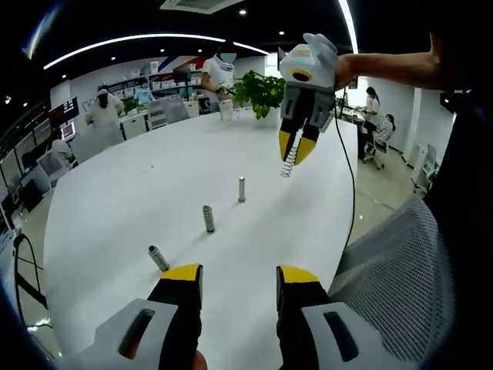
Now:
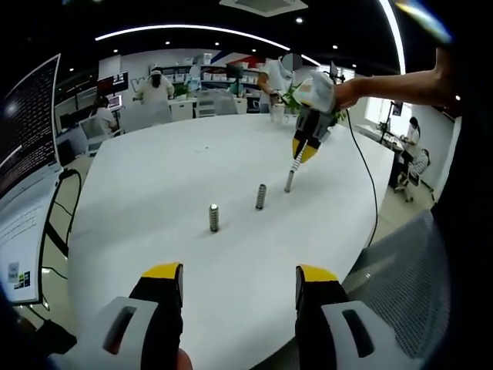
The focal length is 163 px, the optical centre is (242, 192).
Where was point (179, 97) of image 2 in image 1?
[129, 112]
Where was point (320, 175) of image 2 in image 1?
[279, 170]
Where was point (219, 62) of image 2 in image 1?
[166, 69]
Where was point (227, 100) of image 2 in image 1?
[178, 106]
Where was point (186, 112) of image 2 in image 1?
[138, 126]
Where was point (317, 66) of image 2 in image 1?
[266, 55]
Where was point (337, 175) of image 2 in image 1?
[299, 165]
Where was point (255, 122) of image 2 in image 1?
[204, 124]
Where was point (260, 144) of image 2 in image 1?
[210, 148]
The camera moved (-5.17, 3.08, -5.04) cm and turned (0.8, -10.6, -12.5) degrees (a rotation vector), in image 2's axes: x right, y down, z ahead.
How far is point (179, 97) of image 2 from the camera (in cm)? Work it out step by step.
Match in image 1: (129, 112)
Lens distortion: too large to triangulate
Estimated depth ≈ 290.2 cm
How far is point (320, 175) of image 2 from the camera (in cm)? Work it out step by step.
Match in image 1: (279, 170)
Lens distortion: too large to triangulate
Estimated depth ≈ 49.4 cm
